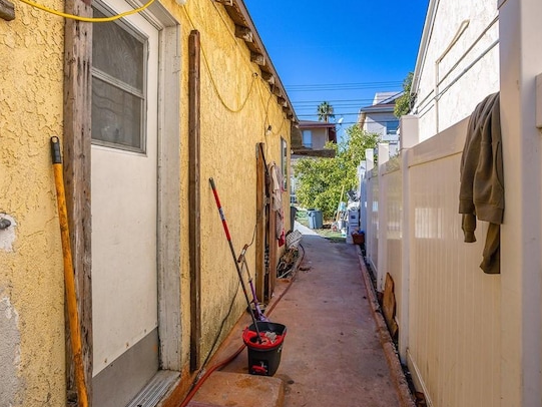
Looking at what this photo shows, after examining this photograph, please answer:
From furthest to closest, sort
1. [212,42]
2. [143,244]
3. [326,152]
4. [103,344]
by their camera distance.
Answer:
[326,152] > [212,42] > [143,244] > [103,344]

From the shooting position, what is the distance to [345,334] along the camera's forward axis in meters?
4.33

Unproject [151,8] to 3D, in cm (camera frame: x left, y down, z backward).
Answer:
(87, -142, -238)

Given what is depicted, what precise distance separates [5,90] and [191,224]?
177cm

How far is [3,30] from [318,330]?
14.0ft

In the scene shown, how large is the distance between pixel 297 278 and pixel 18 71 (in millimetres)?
6325

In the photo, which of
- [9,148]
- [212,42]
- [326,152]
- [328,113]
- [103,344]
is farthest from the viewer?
[328,113]

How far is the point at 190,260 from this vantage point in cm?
286

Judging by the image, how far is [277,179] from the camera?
6250 millimetres

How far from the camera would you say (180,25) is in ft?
8.74

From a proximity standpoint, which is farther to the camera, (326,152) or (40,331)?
(326,152)

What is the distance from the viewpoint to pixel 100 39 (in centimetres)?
201

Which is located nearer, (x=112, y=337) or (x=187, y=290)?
(x=112, y=337)

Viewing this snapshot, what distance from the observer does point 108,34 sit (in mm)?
2085

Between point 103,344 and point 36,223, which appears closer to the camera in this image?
point 36,223

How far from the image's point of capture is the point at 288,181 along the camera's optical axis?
399 inches

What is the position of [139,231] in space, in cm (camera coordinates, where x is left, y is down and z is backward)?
(96, 20, -242)

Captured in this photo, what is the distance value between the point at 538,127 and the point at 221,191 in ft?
9.62

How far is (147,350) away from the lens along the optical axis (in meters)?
2.56

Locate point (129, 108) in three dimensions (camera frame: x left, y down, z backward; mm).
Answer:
(1008, -676, -2336)

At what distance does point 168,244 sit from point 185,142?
2.78 feet

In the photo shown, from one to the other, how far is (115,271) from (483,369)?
2.11 m

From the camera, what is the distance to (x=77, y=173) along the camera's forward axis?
59.4 inches
